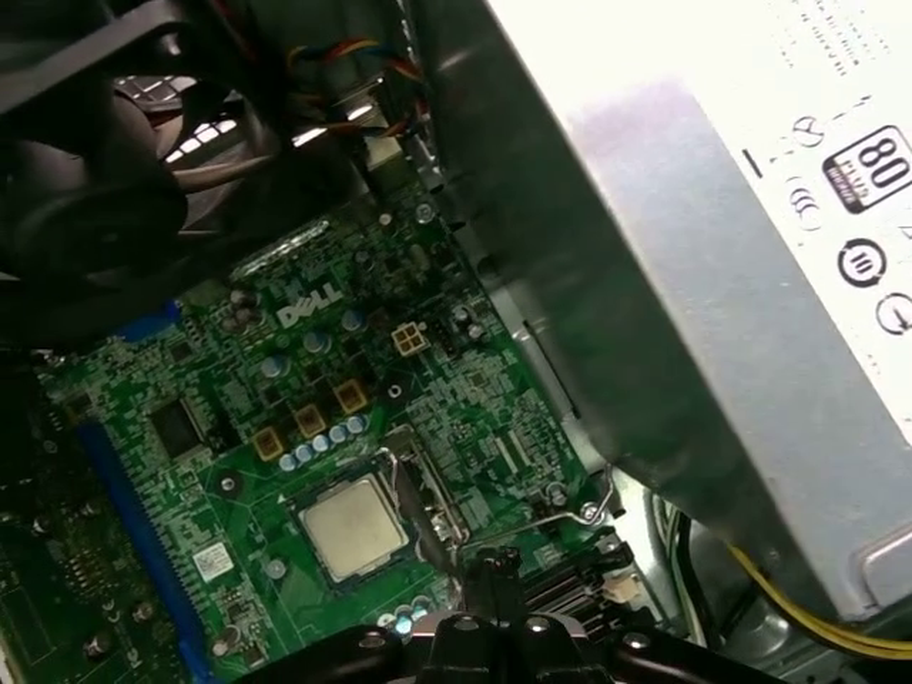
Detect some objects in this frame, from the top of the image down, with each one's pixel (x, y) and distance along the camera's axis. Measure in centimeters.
1. black cooling fan: [146, 148]; 12.3 cm
2. green motherboard: [265, 433]; 21.5 cm
3. multicolored wire bundle: [666, 517]; 22.0 cm
4. yellow cable: [867, 646]; 15.8 cm

